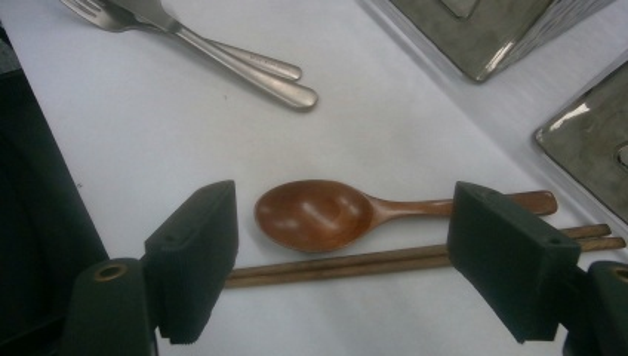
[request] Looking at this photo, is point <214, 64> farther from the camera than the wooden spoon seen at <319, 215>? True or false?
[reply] true
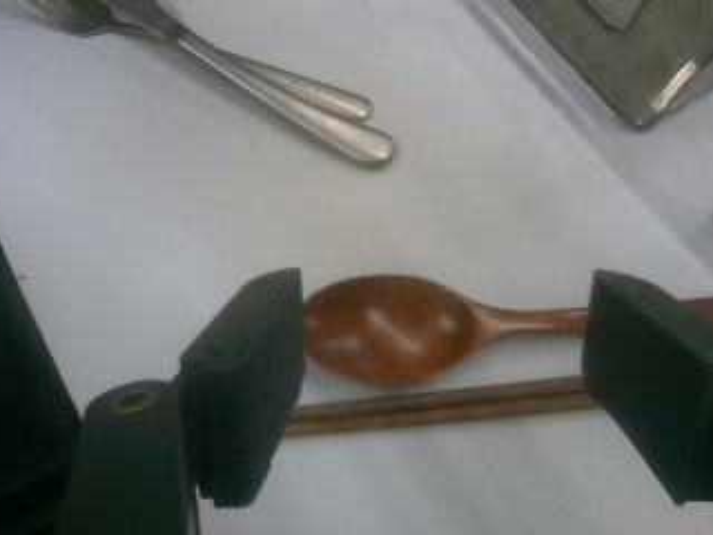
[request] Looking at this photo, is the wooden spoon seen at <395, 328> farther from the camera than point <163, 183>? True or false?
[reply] false
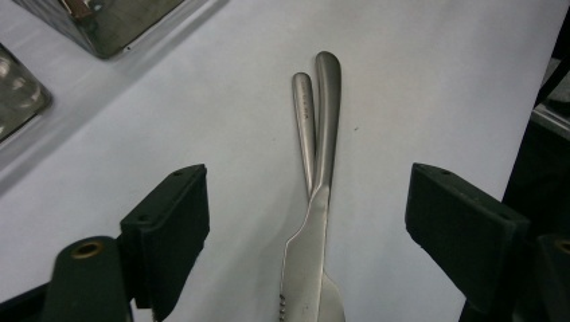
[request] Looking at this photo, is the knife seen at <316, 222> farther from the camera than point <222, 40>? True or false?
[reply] false
